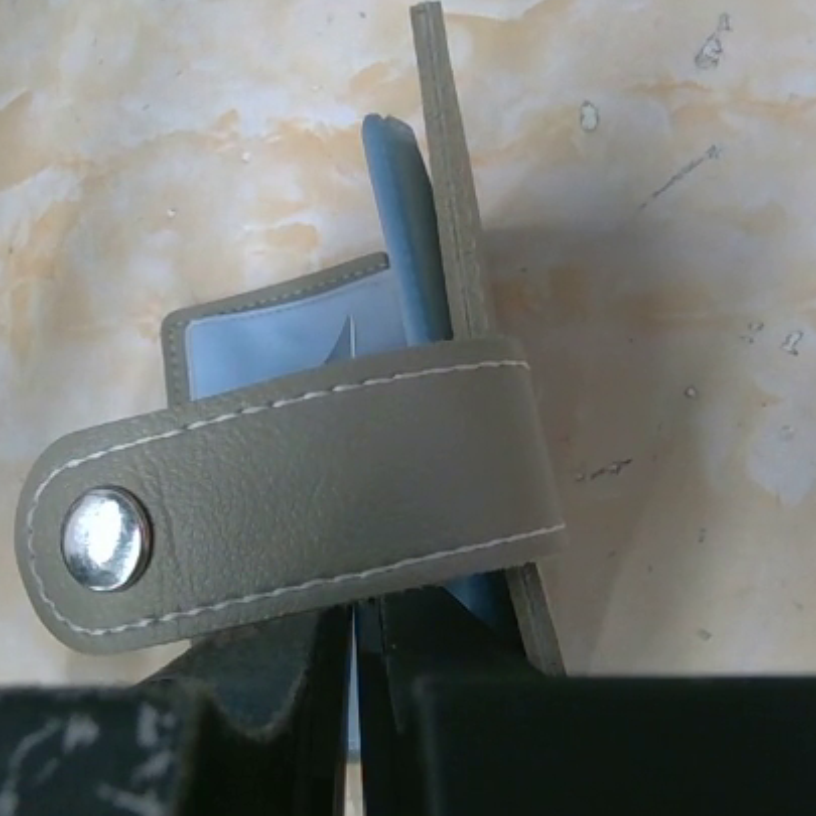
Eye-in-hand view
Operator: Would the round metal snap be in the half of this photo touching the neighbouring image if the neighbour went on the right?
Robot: no
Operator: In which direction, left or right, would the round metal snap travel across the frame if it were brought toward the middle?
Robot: right
